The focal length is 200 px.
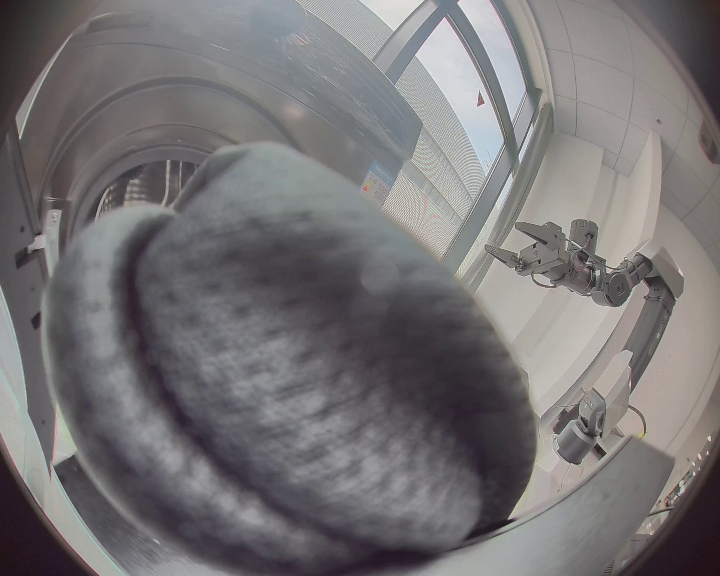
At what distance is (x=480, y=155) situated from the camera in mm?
1235

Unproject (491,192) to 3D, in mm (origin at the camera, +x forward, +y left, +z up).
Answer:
(1487, -1223, 882)

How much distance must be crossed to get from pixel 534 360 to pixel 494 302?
861mm

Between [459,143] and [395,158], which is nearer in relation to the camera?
[395,158]

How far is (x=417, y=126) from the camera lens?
26.5 cm

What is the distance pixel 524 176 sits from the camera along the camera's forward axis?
1.398m

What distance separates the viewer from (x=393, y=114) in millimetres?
225

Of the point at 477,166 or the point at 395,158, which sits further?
the point at 477,166

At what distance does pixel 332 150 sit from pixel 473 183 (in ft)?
5.551

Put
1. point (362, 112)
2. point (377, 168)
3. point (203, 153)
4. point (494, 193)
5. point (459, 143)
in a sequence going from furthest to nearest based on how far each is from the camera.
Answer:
point (494, 193), point (459, 143), point (377, 168), point (362, 112), point (203, 153)

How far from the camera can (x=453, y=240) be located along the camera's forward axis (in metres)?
1.614

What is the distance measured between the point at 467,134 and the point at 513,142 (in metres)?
0.847

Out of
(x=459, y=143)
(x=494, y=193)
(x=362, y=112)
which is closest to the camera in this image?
(x=362, y=112)

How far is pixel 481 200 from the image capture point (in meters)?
1.496

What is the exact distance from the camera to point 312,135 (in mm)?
193

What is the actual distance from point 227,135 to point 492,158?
2.087 m

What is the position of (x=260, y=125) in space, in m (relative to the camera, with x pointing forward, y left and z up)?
(0.154, 0.105, 0.172)

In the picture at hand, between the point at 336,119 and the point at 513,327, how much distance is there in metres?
2.433

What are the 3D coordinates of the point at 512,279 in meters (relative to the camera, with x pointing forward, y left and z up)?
(1.816, -1.675, 0.088)

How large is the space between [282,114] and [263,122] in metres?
0.022

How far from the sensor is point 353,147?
23.2 cm

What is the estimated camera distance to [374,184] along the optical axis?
292 mm

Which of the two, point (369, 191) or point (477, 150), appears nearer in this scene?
point (369, 191)
